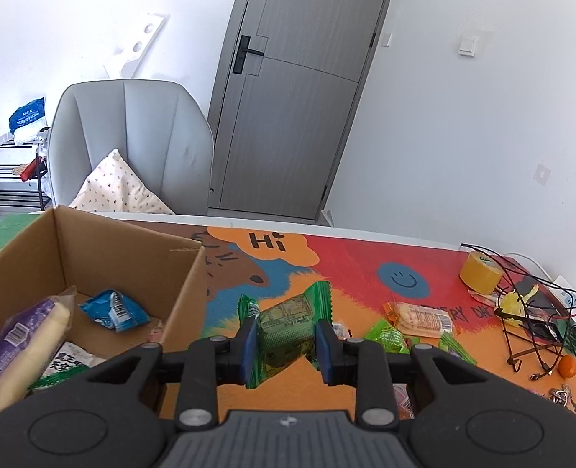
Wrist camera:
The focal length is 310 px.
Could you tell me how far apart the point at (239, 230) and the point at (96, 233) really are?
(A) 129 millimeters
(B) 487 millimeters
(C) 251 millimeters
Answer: C
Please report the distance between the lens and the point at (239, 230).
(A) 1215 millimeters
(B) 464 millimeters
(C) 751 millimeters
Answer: B
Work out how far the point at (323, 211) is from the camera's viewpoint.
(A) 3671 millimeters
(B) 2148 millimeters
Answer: B
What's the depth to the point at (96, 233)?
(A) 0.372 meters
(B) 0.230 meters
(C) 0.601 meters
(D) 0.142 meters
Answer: B
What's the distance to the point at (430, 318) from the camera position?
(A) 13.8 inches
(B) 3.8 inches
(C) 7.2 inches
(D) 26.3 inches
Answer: A
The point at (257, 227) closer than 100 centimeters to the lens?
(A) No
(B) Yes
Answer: B
